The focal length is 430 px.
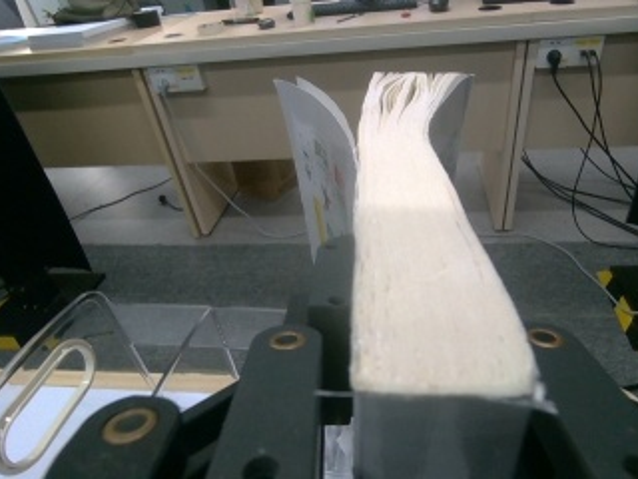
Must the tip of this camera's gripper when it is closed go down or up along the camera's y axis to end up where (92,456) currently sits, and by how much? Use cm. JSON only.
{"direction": "down", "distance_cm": 1.9}

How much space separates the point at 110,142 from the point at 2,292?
2.085ft

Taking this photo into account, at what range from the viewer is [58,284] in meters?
1.612

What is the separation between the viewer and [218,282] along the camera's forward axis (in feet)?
5.117

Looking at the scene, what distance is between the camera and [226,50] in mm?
1329

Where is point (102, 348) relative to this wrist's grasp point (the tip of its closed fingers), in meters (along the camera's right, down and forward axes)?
(-0.170, 0.070, 0.206)

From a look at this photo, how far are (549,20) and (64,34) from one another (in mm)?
1488

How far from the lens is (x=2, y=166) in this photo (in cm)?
128.7

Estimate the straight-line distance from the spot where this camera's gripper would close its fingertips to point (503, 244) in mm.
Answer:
1560

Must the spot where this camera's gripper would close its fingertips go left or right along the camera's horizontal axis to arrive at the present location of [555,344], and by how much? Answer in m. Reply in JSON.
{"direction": "right", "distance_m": 0.021}

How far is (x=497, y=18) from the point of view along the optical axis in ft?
3.822

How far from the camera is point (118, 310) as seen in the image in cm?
32.1

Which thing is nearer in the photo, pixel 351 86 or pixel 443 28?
pixel 443 28

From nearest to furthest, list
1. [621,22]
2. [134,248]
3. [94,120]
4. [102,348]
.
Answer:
[102,348] → [621,22] → [94,120] → [134,248]

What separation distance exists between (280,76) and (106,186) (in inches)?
54.90

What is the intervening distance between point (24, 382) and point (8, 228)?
139.9 cm

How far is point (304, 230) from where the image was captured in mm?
1761

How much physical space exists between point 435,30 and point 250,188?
1.093m

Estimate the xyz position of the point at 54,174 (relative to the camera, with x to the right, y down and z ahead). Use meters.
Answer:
(-1.473, -0.363, 2.540)

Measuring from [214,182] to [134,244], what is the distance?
0.417 m

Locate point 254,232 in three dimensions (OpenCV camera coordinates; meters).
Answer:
(-0.259, -0.028, 1.793)

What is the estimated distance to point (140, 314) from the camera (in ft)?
1.049

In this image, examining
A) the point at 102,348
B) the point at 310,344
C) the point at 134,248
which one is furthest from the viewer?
the point at 134,248

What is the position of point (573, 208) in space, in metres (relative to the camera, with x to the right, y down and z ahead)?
(1.002, -0.122, 1.628)

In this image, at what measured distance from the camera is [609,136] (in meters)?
1.292

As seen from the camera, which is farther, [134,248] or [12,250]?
[134,248]
